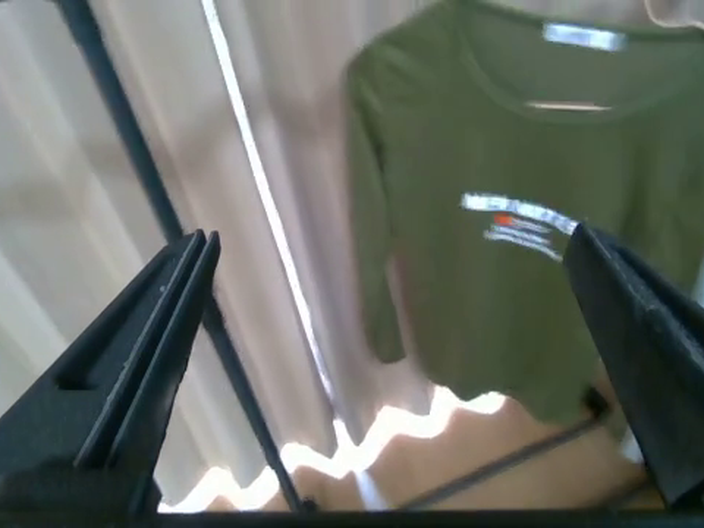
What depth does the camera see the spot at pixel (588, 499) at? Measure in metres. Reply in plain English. The range from the camera to the spot at pixel (588, 499) is 1.019m.
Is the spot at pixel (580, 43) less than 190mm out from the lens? no
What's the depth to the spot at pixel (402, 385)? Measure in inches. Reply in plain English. Measured from the camera, the spot at pixel (402, 385) is 41.0in away.
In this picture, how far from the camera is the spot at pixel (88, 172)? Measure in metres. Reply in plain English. The spot at pixel (88, 172) is at a depth of 0.601m.
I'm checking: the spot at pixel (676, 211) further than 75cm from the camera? no
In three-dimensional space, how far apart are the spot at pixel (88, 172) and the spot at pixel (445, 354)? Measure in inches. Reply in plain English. The spot at pixel (88, 172) and the spot at pixel (445, 354) sit about 21.5in from each other.
